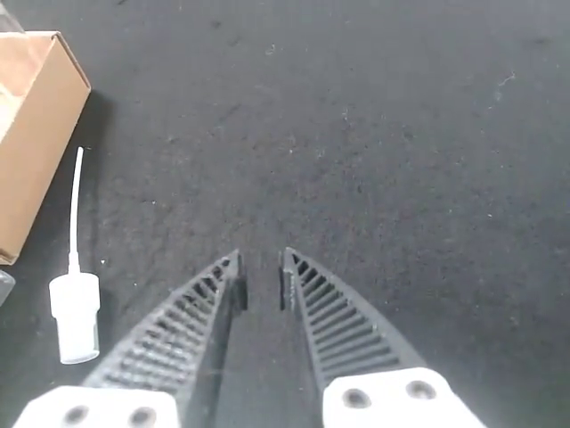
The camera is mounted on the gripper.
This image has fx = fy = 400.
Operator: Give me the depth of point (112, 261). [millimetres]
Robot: 237 mm
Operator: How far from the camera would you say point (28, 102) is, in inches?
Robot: 10.5 in
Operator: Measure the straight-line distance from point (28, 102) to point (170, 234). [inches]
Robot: 5.2 in
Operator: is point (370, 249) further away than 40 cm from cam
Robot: no
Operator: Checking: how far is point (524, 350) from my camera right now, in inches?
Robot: 7.5 in
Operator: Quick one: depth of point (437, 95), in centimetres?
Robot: 28.0 cm
